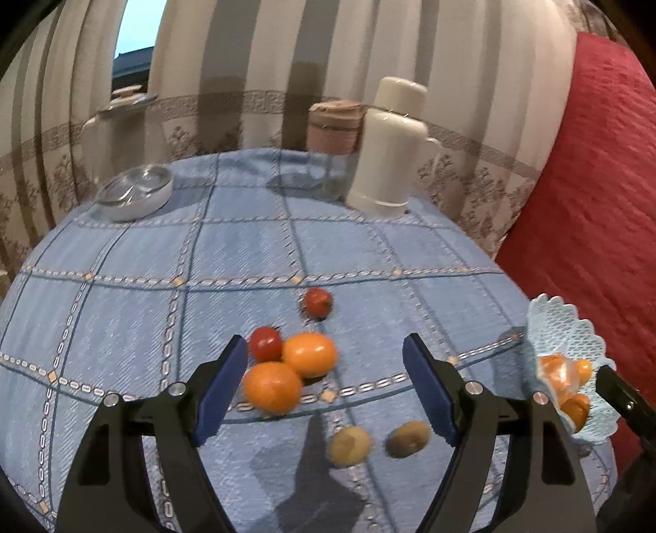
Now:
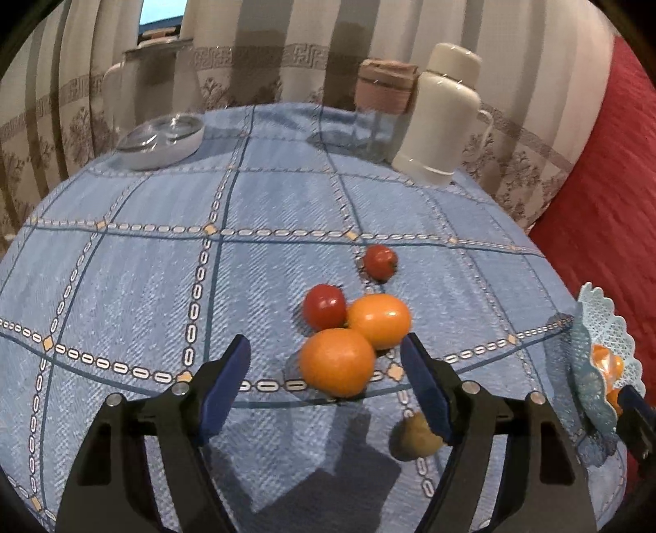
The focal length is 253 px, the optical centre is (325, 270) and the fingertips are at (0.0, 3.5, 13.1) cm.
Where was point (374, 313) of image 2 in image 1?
[303, 348]
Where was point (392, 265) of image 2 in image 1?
[327, 304]
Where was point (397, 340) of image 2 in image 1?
[326, 370]
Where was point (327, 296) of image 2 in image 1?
[266, 336]
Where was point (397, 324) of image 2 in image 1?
[323, 357]
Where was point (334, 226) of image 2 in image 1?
[282, 272]
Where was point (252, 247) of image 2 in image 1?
[212, 295]
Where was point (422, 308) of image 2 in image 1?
[356, 340]
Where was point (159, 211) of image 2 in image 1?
[136, 264]
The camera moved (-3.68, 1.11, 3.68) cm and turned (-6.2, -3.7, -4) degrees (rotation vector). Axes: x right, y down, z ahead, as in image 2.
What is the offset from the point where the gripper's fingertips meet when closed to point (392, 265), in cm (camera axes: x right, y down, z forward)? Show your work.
In image 1: (327, 304)
Lens distortion: small
Without the rotation = (327, 304) rotated by (6.2, 3.7, 4) degrees = (342, 277)
Parallax in x = 342 − 392 = -50 px
Pixels from centre = 342 − 325 = 17 px
Depth = (focal length × move right − pixels from centre × move ahead) / parallax = (253 × (-3.68) − 17 × 3.68) / (-50) = (-931.04 − 62.56) / (-50) = -993.6 / (-50) = 19.9 cm
Right of the camera ≈ 5.5 cm
Down from the camera ≈ -0.4 cm
Offset = (right, down, depth) − fingertips = (5.5, -0.4, 19.9) − (0.0, 3.5, 13.1) = (5.5, -3.9, 6.8) cm
Would the fingertips close on that exact spot? no
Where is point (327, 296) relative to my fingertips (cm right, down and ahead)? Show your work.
In image 1: (266, 336)
Lens distortion: too large to triangulate
Depth ≈ 14.9 cm
Right of the camera = (x − centre x) × depth / focal length = (327 − 325) × 14.9 / 253 = 0.1 cm
Down from the camera = (y − centre y) × depth / focal length = (296 − 270) × 14.9 / 253 = 1.5 cm
Offset = (right, down, depth) − fingertips = (0.1, 1.5, 14.9) − (0.0, 3.5, 13.1) = (0.1, -2.0, 1.8) cm
Would the fingertips close on that exact spot? no
